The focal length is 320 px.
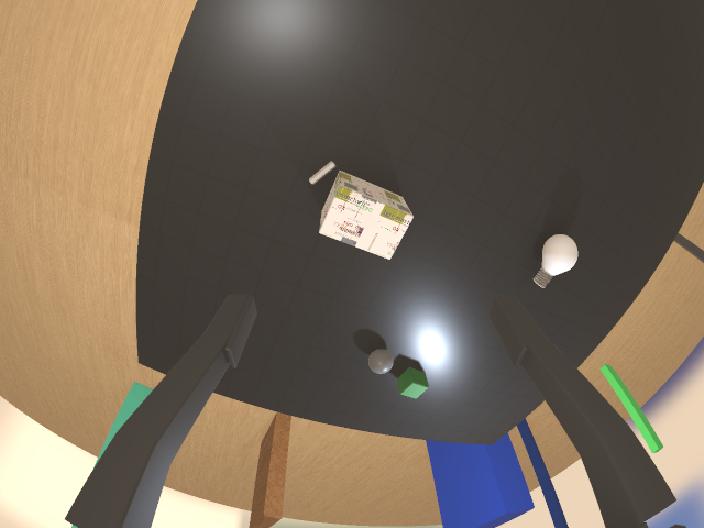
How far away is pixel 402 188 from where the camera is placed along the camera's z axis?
398mm

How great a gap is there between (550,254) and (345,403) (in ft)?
1.567

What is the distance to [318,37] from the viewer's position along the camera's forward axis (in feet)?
0.986

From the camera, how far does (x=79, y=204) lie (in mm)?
1132

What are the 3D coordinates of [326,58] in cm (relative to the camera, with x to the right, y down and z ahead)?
(-3.0, -23.6, 31.4)

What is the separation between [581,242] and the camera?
44.6 cm

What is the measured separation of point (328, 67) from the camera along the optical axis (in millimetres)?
320

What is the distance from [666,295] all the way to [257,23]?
2880mm

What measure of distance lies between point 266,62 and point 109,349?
2.128 meters

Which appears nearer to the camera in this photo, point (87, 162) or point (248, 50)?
point (248, 50)

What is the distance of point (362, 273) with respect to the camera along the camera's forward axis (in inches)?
18.10

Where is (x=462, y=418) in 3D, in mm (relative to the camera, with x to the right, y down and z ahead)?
(267, 374, 678)

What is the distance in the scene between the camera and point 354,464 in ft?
7.665

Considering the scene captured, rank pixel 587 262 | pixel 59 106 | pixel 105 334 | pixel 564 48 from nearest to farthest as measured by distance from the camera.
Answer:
1. pixel 564 48
2. pixel 587 262
3. pixel 59 106
4. pixel 105 334

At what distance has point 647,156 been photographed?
364mm

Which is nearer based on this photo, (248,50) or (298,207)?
(248,50)

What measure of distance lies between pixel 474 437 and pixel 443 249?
0.609 metres
